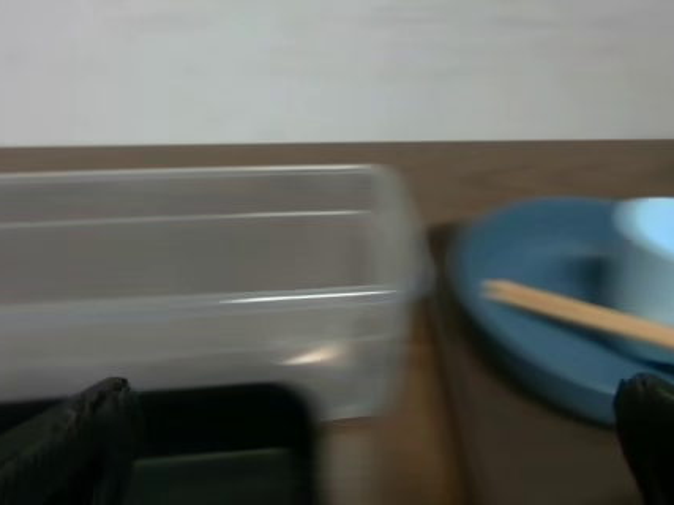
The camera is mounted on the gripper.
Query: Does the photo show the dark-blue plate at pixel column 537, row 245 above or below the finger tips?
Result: In the photo, the dark-blue plate at pixel column 537, row 245 is above the finger tips.
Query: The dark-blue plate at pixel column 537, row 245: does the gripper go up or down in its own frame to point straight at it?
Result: For pointing at the dark-blue plate at pixel column 537, row 245, the required vertical shift in the gripper frame is down.
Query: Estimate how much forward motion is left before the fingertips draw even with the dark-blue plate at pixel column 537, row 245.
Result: The forward distance from the fingertips along the gripper's pointing direction to the dark-blue plate at pixel column 537, row 245 is 0.28 m.
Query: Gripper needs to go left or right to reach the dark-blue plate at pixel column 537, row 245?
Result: To grasp the dark-blue plate at pixel column 537, row 245, the jaws have to slide right.
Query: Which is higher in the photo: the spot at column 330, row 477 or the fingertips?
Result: In the photo, the fingertips appear higher than the spot at column 330, row 477.
